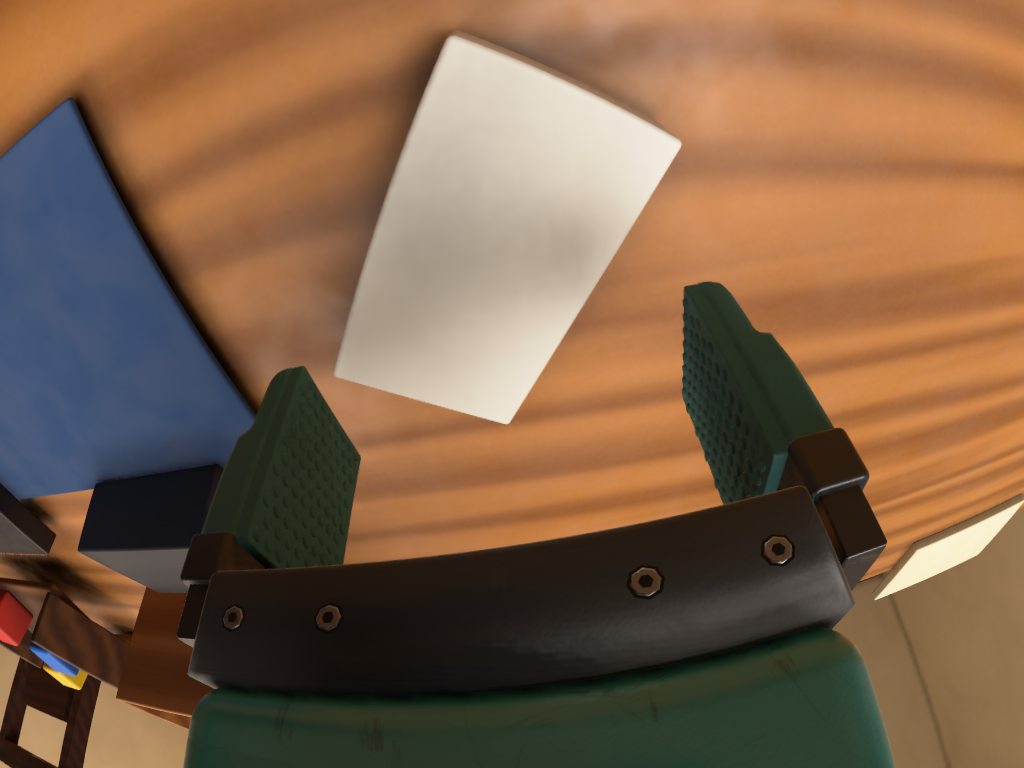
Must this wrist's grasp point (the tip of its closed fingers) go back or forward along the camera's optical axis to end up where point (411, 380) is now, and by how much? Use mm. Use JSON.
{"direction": "forward", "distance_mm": 61}

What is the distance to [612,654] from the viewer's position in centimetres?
5.3

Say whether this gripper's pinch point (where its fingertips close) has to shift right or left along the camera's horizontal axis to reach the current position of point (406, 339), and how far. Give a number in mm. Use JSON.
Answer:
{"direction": "left", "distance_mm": 35}

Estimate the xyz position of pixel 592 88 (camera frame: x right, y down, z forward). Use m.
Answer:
(0.025, -0.093, 0.141)

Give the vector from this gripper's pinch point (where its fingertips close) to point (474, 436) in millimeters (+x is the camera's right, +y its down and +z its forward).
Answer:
(-16, 27, 126)

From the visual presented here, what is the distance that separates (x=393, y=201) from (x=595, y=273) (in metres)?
0.069

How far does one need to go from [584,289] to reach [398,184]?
0.070 metres

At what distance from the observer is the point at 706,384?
0.111m

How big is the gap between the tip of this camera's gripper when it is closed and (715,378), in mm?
54

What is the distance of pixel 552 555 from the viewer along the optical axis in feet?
0.212

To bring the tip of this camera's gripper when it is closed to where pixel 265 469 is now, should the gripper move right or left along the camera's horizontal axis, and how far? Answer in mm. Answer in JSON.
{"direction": "left", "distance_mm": 49}

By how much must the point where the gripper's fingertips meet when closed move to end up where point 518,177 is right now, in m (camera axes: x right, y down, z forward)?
(0.005, -0.060, 0.010)

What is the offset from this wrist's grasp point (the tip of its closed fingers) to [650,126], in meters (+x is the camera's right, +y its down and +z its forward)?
(0.043, -0.074, 0.001)

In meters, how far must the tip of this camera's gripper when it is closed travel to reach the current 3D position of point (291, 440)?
0.054

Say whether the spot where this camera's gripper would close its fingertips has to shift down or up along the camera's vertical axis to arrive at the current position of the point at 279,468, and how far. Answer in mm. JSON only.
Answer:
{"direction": "down", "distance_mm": 19}

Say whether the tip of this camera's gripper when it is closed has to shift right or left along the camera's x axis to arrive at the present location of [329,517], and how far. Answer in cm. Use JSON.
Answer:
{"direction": "left", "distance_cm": 4.3}

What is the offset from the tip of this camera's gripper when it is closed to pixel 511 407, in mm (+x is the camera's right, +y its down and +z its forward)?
(2, 10, 74)

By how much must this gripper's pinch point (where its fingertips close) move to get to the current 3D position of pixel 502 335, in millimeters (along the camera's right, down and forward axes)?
(-1, -16, 49)

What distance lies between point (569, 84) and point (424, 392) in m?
0.123

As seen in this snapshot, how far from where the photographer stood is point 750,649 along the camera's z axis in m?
0.051
